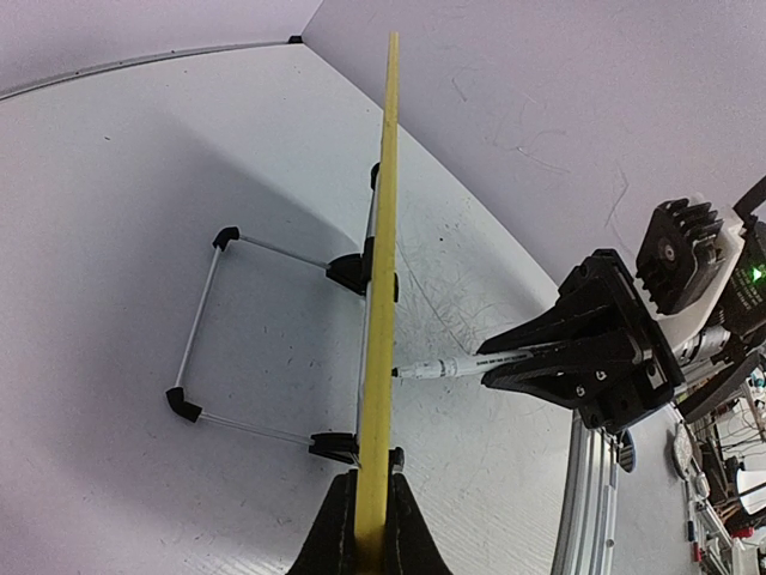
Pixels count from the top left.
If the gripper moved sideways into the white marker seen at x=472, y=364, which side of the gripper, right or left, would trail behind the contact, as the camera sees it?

Left.

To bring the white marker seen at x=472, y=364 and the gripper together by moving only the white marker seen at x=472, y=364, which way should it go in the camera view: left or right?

Left.

